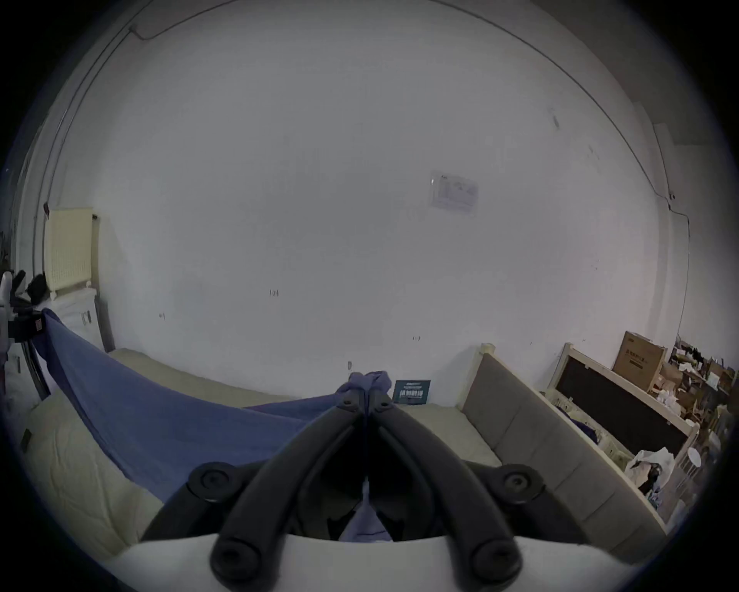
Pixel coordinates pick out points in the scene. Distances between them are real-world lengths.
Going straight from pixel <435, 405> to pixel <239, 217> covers 1.22 meters.
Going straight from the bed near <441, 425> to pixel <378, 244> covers 0.80 meters.
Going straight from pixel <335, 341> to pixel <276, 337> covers 0.25 meters.
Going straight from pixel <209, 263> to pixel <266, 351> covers 0.45 meters.
